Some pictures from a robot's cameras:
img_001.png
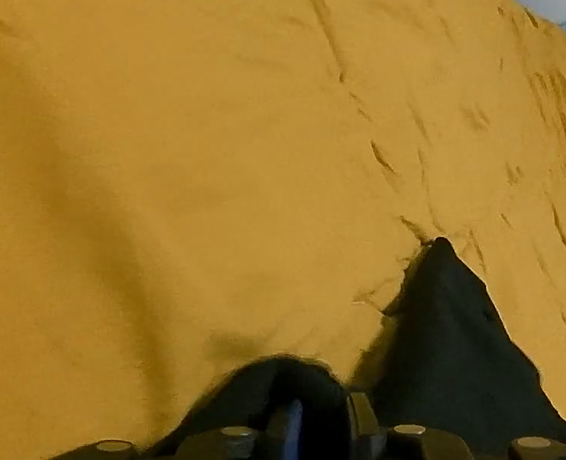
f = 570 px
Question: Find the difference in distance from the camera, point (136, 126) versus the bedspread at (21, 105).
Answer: 40 millimeters.

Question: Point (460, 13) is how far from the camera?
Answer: 752 millimeters.

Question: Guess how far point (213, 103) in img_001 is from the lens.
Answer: 211 millimeters.

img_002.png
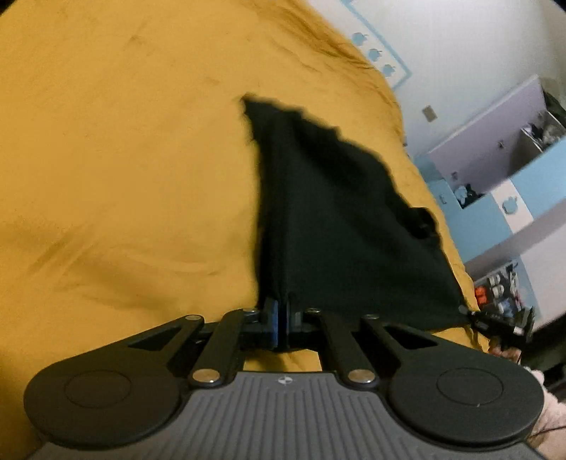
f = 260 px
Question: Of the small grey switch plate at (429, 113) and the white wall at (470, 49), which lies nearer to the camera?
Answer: The white wall.

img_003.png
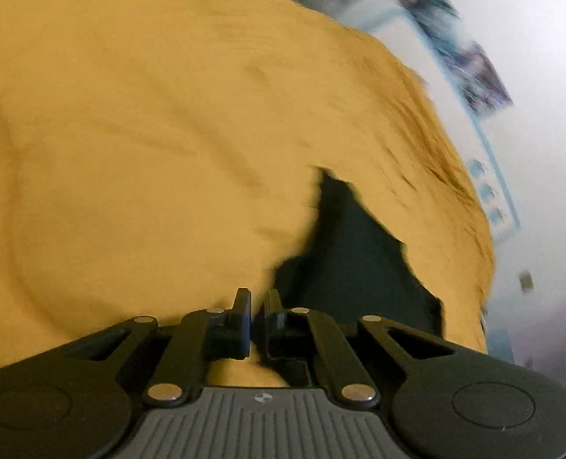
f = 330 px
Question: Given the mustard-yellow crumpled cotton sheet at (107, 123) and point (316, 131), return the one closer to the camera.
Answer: The mustard-yellow crumpled cotton sheet at (107, 123).

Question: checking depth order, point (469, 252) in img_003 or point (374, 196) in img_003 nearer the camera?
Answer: Point (374, 196) in img_003.

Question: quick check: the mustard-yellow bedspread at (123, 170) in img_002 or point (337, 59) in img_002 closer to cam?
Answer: The mustard-yellow bedspread at (123, 170) in img_002.

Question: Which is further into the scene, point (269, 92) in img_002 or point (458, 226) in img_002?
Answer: Point (458, 226) in img_002.

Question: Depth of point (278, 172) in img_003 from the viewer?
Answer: 291 millimeters.

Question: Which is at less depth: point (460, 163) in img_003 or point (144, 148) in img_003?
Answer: Point (144, 148) in img_003.

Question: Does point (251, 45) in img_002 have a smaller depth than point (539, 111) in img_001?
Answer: Yep.

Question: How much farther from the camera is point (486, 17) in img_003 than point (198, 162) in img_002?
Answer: 1237 millimeters.

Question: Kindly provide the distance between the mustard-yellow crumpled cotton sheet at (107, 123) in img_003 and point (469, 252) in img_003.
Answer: 1759 millimeters.

